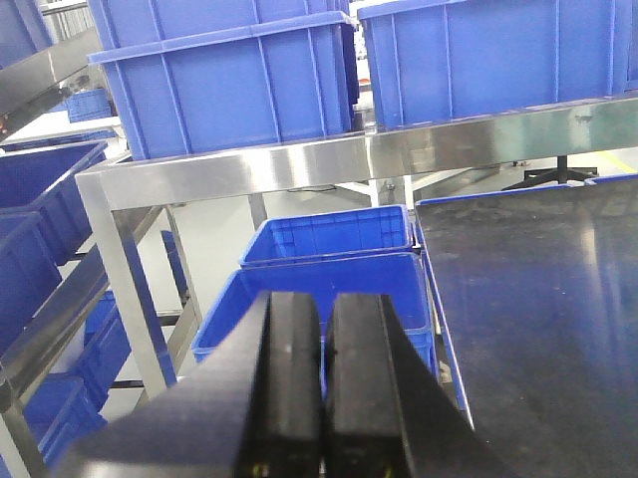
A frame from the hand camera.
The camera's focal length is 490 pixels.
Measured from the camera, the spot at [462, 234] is 554 millimetres away.
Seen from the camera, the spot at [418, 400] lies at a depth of 80 millimetres.
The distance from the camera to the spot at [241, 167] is 646 millimetres.
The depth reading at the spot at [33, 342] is 896 millimetres.
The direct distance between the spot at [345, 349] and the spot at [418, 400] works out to 18 millimetres.
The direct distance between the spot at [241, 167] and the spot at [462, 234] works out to 289 millimetres.
